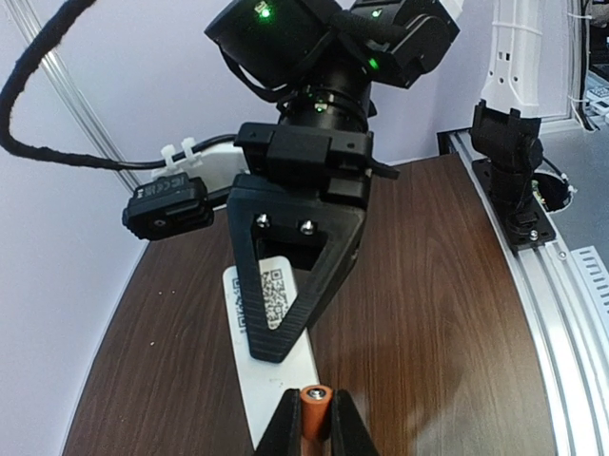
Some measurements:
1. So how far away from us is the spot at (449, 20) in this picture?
176 millimeters
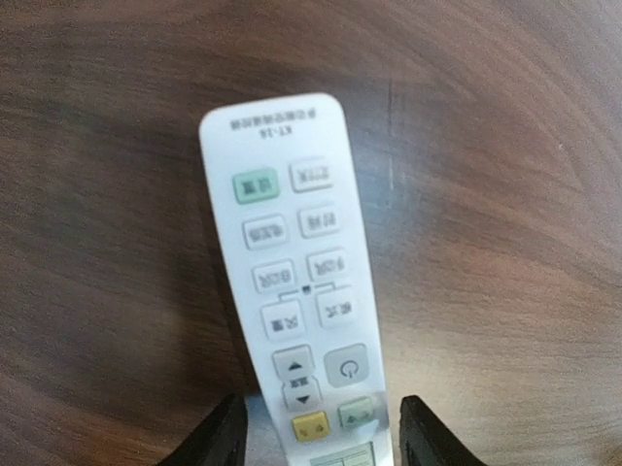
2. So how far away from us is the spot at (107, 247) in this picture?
87 millimeters
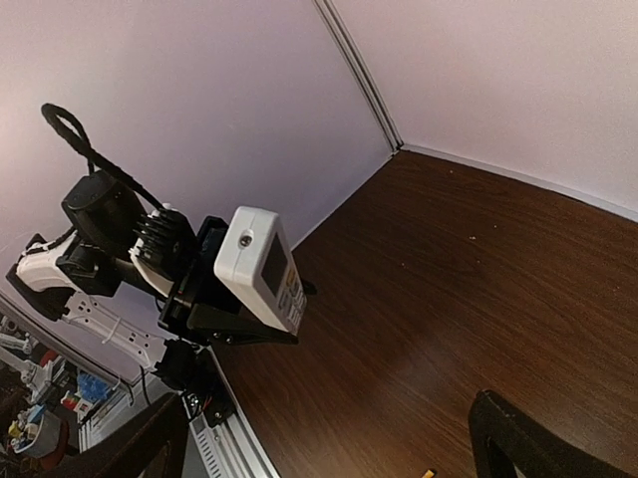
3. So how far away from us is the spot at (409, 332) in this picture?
522 millimeters
